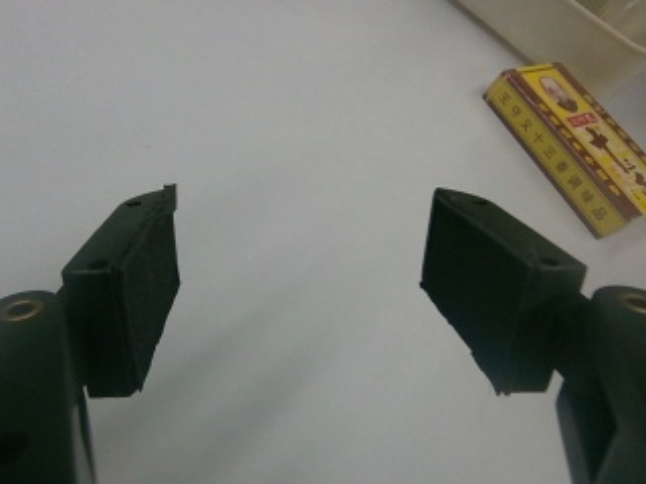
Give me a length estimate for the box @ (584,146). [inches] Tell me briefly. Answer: Roughly 4.6 in at its longest.
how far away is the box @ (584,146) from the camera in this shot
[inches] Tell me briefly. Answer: 10.3 in or so.
